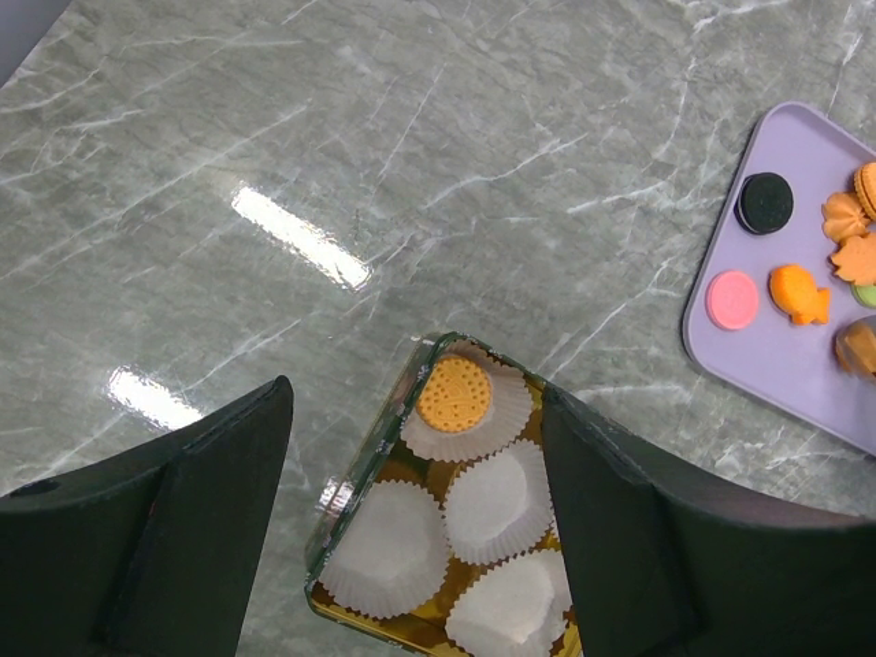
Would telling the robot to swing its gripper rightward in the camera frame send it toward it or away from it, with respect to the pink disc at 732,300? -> toward it
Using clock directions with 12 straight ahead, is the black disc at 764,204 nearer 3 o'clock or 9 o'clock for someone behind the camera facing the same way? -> 3 o'clock
